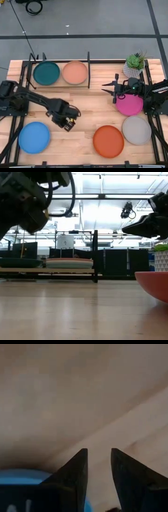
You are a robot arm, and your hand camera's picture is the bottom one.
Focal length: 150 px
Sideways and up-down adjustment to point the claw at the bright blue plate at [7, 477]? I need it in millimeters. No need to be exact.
93 left; 45 down
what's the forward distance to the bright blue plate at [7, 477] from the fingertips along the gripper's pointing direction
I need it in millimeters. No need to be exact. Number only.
33
